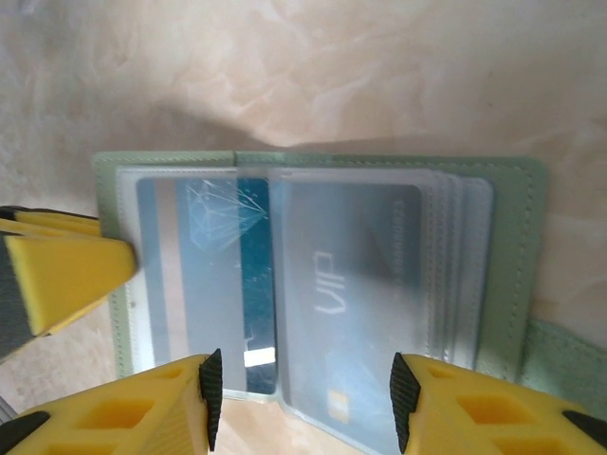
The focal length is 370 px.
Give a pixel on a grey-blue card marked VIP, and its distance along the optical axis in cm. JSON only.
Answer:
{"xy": [351, 275], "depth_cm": 11.9}

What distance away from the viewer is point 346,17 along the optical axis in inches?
4.41

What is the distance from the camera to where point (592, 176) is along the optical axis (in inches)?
3.27

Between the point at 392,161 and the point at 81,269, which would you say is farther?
the point at 81,269

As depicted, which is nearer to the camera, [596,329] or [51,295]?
[596,329]

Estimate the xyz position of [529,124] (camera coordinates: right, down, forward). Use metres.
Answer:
(0.054, -0.026, 0.088)

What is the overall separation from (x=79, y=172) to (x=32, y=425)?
0.736 feet

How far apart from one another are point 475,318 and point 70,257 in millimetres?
136

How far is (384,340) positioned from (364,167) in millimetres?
55

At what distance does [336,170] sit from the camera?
11.8cm

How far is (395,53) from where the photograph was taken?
10.5 cm

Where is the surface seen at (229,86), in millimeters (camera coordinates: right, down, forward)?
(-29, -57, 147)

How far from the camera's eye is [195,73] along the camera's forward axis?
15.8 centimetres

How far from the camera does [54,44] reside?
0.235m

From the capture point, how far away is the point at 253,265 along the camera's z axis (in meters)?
0.138

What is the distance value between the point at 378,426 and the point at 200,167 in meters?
0.111

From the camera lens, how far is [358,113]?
115 mm

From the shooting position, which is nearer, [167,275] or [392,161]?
[392,161]

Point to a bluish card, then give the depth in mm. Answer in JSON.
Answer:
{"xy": [205, 275], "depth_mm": 147}

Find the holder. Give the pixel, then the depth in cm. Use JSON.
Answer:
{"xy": [517, 246], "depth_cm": 9.5}
